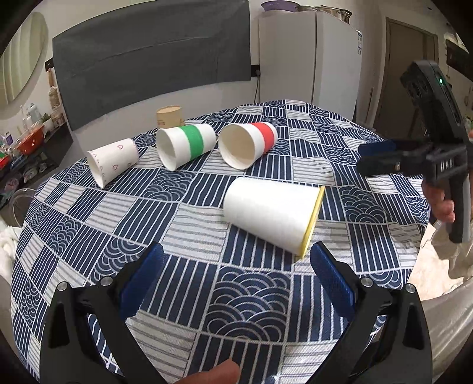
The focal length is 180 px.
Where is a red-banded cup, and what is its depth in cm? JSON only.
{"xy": [247, 145], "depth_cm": 27.1}
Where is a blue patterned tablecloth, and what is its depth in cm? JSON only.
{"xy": [251, 295], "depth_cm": 14.9}
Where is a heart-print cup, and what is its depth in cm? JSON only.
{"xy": [112, 161], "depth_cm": 25.3}
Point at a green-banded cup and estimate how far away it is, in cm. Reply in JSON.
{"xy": [185, 146], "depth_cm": 26.8}
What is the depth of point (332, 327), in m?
0.115
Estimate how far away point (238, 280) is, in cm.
16.1
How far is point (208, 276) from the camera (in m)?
0.165
